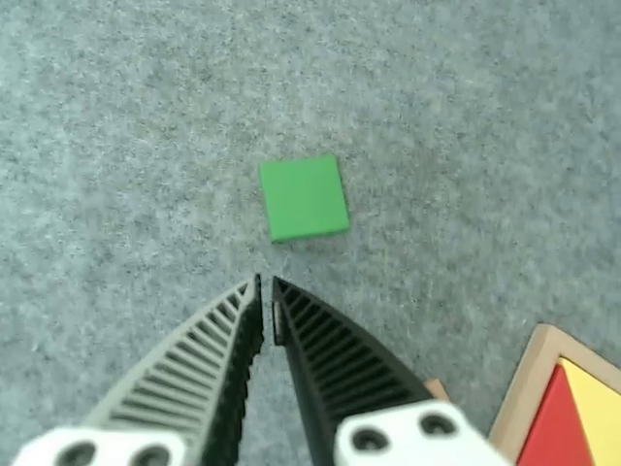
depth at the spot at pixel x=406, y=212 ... 19.2 cm.
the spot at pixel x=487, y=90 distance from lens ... 20.4 cm.
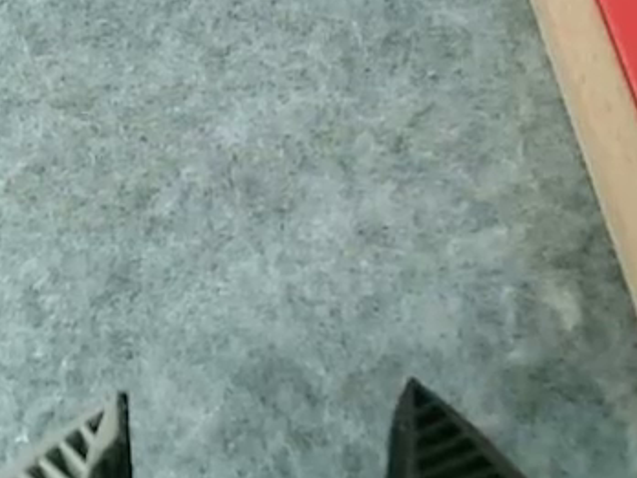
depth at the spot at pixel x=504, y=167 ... 17.4 cm.
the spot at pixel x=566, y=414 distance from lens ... 15.5 cm.
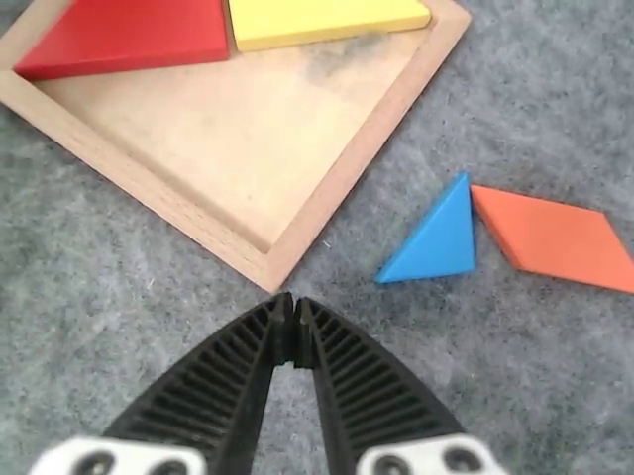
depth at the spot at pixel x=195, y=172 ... 15.7 cm.
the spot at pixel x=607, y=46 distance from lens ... 17.3 cm.
